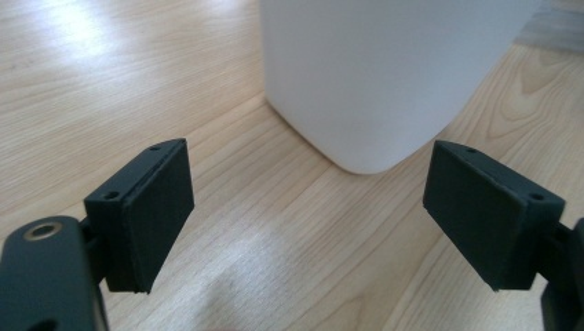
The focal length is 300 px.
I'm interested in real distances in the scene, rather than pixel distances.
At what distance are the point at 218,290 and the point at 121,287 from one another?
6.0 cm

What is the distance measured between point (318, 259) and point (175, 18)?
0.242 m

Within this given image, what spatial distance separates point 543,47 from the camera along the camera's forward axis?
27.5 centimetres

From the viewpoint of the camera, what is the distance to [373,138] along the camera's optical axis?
146mm

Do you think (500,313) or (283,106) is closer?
(500,313)

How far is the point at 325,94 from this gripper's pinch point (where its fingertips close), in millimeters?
48

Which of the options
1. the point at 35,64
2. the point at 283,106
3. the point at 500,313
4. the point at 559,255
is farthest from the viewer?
the point at 35,64

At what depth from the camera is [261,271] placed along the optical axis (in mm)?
133

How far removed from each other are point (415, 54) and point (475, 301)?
10.9 centimetres

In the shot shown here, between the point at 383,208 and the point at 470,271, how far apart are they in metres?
0.048

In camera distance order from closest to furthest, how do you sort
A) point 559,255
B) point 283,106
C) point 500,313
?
point 559,255, point 500,313, point 283,106

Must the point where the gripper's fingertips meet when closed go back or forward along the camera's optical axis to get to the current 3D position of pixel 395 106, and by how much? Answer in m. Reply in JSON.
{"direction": "forward", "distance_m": 0.022}

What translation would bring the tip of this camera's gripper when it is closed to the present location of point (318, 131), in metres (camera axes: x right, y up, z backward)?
(0.010, 0.014, -0.056)

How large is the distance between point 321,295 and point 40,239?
0.101 metres

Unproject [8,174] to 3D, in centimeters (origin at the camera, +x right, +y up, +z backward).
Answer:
(-14.7, -0.5, -15.4)

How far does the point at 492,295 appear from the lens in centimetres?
13.3

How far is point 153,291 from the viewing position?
0.124 meters

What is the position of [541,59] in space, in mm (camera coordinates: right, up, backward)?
(221, 93, -262)

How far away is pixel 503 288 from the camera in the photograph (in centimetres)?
7.4

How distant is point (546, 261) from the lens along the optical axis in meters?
0.067

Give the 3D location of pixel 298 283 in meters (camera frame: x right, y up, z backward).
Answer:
(0.003, -0.052, -0.131)

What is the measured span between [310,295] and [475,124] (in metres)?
0.163

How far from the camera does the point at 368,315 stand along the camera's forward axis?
0.408 feet

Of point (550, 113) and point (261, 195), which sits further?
point (550, 113)

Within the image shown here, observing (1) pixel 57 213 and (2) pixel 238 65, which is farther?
(2) pixel 238 65

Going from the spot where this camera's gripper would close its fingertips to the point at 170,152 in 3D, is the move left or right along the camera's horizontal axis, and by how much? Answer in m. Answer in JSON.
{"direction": "left", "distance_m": 0.042}

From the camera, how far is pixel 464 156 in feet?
0.286
